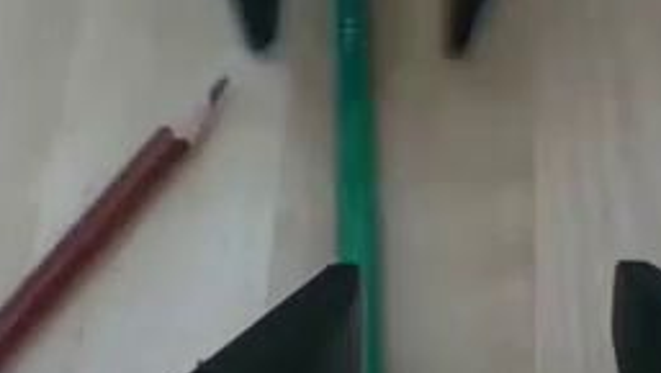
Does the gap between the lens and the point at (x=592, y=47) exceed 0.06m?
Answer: yes
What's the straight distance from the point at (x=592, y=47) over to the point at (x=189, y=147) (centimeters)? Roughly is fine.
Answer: around 8cm
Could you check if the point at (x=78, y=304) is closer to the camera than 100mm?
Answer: no
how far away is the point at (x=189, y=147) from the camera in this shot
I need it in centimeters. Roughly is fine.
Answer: around 16cm
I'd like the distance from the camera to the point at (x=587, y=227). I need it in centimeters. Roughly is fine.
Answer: around 14cm
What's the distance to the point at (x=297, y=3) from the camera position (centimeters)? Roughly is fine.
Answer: around 17cm
